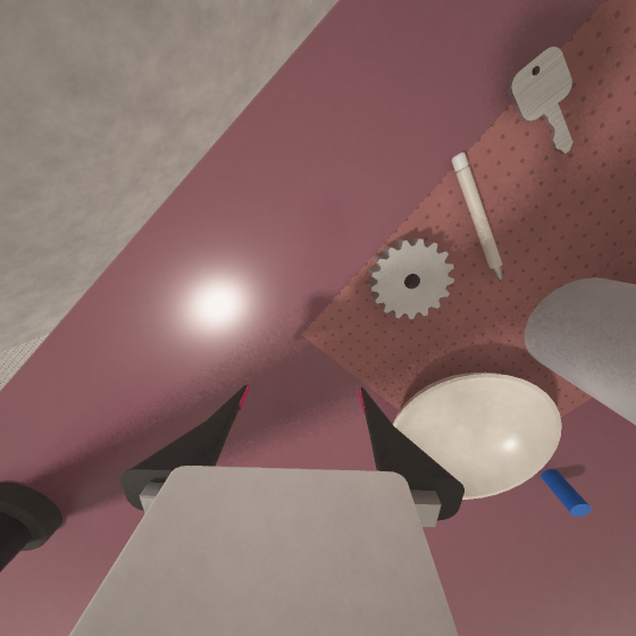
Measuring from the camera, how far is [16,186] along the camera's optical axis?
0.35m

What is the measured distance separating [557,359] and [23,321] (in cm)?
103.3

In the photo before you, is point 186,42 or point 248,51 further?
point 248,51

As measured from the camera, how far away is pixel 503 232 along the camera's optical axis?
161mm

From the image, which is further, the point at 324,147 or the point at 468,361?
the point at 468,361

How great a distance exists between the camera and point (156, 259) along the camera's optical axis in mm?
180

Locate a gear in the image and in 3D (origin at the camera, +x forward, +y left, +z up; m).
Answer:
(418, 285), at (0.157, -0.065, 0.021)

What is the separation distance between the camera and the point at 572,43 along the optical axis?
0.418 ft

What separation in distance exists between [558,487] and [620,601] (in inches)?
10.26

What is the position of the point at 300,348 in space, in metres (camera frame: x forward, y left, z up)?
(0.199, 0.014, -0.024)

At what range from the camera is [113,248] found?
25.45 inches

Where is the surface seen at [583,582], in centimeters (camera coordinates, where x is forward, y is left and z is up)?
(28.8, -31.2, -31.0)

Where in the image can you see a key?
[544,94]

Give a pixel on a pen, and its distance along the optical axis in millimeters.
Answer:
(477, 212), 151 millimeters

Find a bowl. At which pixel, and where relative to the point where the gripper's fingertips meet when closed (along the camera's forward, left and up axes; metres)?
(483, 429), offset (0.054, -0.152, -0.051)

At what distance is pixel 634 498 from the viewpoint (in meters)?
0.24

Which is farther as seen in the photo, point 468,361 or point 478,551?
point 478,551

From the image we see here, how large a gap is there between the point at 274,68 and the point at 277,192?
0.58m

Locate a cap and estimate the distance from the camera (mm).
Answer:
(566, 493), 211 mm

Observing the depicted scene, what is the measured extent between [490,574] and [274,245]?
44.3 cm

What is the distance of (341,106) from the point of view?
0.14 meters

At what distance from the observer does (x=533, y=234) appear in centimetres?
16.0
